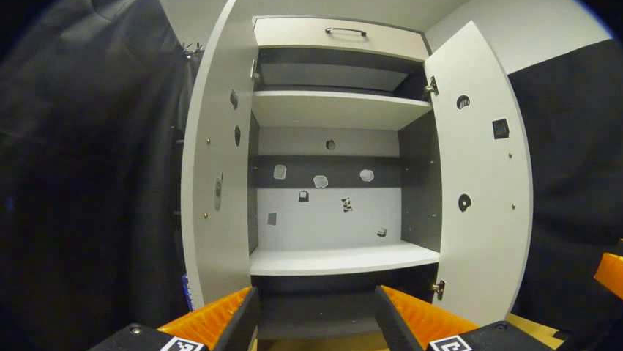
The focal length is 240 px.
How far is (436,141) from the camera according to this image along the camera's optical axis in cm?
53.1

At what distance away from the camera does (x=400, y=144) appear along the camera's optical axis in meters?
0.765

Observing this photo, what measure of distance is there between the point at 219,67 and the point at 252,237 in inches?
20.15

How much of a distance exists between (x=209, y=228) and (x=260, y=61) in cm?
54.0

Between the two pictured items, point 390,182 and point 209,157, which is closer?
point 209,157

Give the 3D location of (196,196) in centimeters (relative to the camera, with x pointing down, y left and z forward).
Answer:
(2.3, 12.0, 22.2)

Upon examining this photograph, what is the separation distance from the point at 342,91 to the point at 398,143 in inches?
11.40

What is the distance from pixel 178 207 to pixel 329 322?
733mm

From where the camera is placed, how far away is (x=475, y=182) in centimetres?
37.5

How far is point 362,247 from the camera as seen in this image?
66.9 centimetres

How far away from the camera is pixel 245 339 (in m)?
0.094

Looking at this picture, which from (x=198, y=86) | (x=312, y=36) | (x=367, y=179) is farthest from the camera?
(x=367, y=179)

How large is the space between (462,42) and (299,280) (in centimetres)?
91.2

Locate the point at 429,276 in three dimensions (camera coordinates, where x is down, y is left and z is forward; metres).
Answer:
(0.304, -0.317, 0.516)

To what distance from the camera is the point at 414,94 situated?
0.615 meters

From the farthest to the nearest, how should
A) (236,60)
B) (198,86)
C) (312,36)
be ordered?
1. (312,36)
2. (236,60)
3. (198,86)

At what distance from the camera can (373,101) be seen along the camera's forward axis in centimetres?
53.4

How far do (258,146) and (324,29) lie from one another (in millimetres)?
465

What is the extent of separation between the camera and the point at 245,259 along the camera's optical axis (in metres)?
0.421

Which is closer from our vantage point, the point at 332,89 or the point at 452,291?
the point at 452,291

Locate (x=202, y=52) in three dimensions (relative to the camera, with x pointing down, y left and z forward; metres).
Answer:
(-0.714, 0.550, 0.939)

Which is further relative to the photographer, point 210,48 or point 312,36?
point 312,36

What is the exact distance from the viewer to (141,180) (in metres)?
0.652
